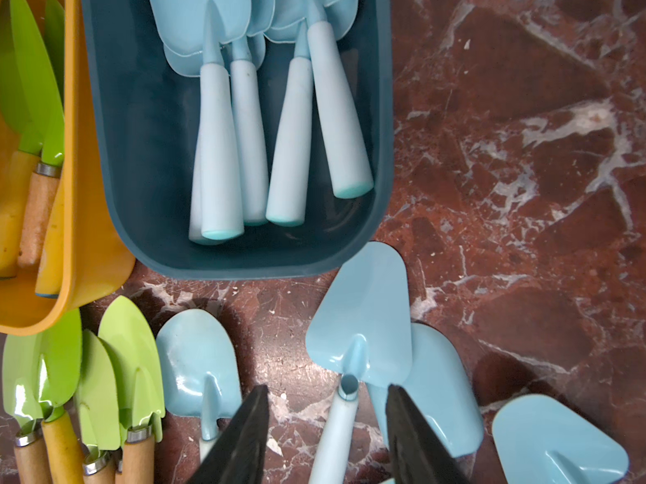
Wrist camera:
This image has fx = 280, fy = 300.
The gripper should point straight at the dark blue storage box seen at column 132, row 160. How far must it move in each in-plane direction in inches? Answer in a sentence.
To line the gripper up with the dark blue storage box seen at column 132, row 160, it should move 4.9 inches left and 2.0 inches up.
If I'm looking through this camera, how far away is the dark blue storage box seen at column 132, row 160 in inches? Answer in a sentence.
From the lens, the dark blue storage box seen at column 132, row 160 is about 6.9 inches away.
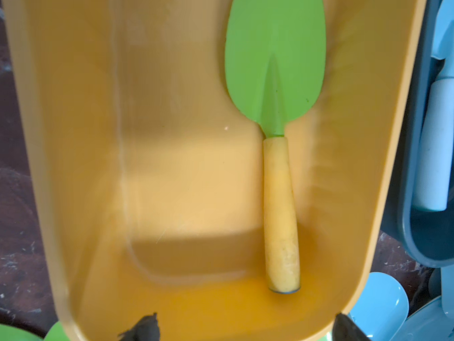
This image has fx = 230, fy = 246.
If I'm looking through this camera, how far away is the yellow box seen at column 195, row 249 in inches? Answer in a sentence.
From the lens, the yellow box seen at column 195, row 249 is about 6.8 inches away.
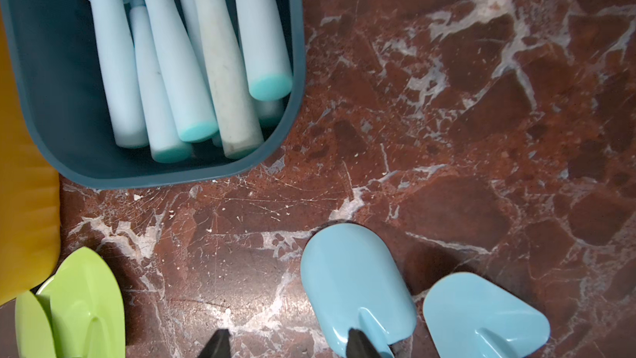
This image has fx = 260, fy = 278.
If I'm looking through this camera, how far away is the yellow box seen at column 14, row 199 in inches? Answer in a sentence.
From the lens, the yellow box seen at column 14, row 199 is about 7.5 inches away.
